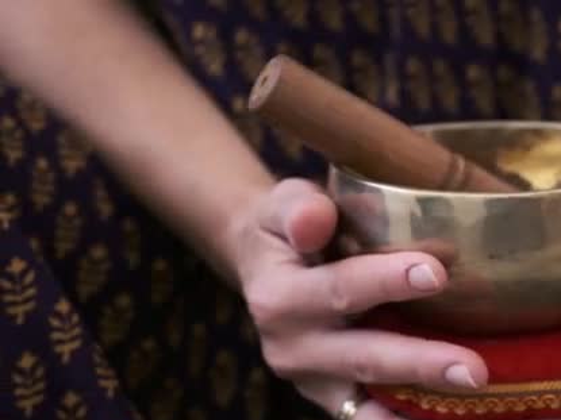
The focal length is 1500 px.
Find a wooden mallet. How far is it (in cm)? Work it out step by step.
Location: (360, 134)
Edge pixels: (257, 83), (511, 191)
Size in pixels = √((511 − 257)² + (191 − 83)²) = 276 px
Real size ≈ 10.3 cm
Depth = focal length × real size ÷ size in pixels = 1500 × 10.3 ÷ 276 = 56.0 cm
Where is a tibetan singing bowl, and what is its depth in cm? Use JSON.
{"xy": [515, 230], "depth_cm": 52.5}
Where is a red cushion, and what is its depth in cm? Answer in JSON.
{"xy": [519, 372], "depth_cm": 55.8}
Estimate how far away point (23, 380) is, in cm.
58.0
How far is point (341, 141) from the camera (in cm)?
55.7
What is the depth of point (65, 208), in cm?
65.0
